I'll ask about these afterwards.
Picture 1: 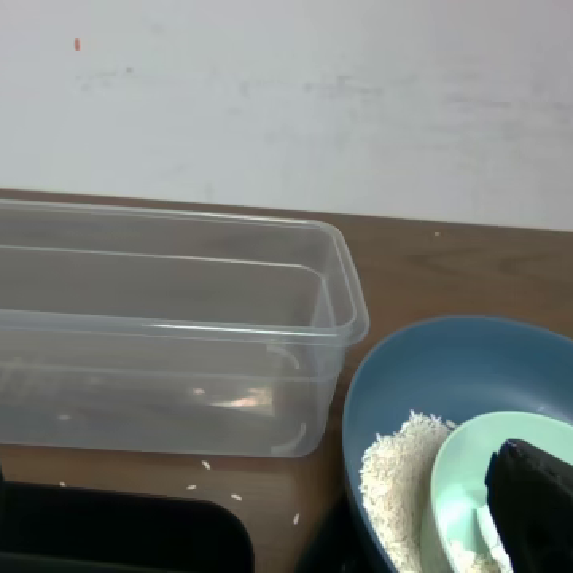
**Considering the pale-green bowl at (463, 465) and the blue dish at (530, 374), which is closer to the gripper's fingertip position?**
pale-green bowl

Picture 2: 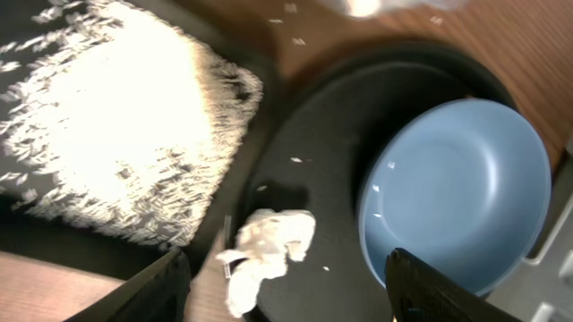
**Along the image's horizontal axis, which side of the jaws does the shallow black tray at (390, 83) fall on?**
right

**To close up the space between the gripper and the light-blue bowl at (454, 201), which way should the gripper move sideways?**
right

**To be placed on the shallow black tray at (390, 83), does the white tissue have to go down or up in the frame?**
up

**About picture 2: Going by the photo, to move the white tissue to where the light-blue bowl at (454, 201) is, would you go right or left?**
right

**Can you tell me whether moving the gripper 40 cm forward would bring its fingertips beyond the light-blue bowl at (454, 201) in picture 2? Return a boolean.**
true

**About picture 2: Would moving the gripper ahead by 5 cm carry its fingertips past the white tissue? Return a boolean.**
false

